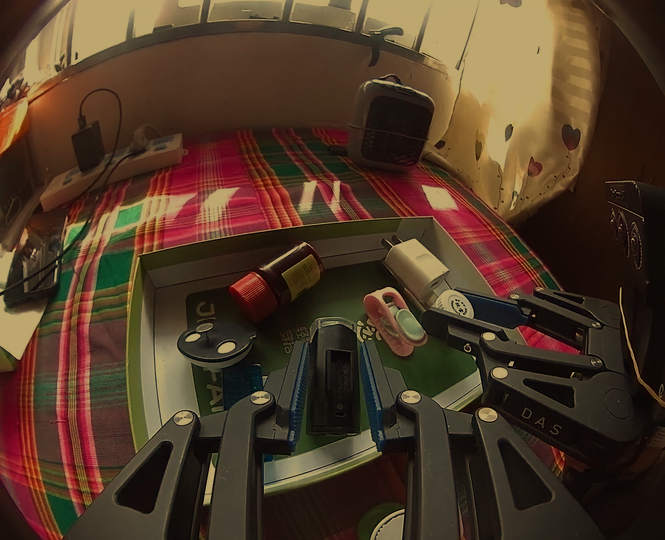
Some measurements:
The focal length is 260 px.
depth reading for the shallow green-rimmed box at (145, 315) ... 13.0 centimeters
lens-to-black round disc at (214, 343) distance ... 12.3 centimeters
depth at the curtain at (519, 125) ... 37.4 centimeters
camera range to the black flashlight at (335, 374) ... 11.8 centimeters
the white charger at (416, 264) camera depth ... 17.7 centimeters
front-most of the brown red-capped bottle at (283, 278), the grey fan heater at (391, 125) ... The brown red-capped bottle
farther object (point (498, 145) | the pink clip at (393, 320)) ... Point (498, 145)
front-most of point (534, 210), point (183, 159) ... Point (183, 159)
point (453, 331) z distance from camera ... 12.8 centimeters
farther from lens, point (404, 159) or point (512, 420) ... Point (404, 159)
